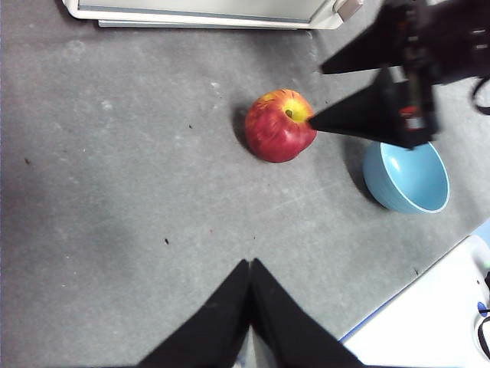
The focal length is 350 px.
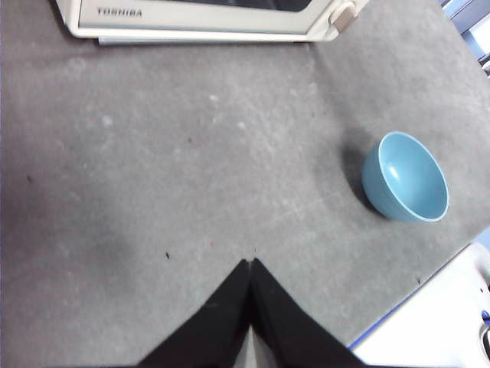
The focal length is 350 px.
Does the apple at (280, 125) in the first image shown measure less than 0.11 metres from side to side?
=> yes
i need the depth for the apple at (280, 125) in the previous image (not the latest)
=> 0.353 metres
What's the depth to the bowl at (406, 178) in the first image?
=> 0.490 metres
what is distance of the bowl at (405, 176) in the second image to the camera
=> 0.496 metres
